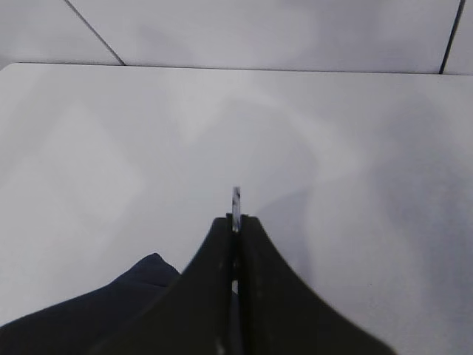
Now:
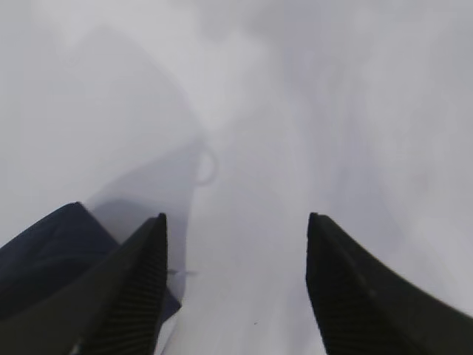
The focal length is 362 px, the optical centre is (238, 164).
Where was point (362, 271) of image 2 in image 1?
on the gripper
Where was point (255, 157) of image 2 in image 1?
[364, 270]
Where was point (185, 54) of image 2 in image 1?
[292, 173]
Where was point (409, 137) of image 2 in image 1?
out of view
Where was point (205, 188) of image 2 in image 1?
hidden
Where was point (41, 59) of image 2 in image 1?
[173, 180]
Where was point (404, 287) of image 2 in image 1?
on the gripper
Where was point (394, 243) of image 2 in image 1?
out of view
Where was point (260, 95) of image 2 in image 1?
[365, 209]
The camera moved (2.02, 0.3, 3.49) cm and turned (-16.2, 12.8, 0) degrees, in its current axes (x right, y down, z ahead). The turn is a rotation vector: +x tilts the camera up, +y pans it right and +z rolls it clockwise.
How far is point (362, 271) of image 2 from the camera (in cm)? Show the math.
In image 1: it moves with the camera, so can't triangulate
Depth: about 8.4 cm
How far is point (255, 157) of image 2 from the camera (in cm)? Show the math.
In image 1: (364, 270)
Lens distortion: small
With the camera's turn undone = (364, 270) rotated by (16.2, -12.8, 0) degrees = (275, 162)
Disparity in x = 275 - 255 = 20 px
Pixels from centre = 275 - 238 = 37 px
Depth = (focal length * move right - pixels from centre * move ahead) / disparity = (362 * 2.02 - 37 * 3.49) / 20 = (731.24 - 129.13) / 20 = 602.11 / 20 = 30.1 cm
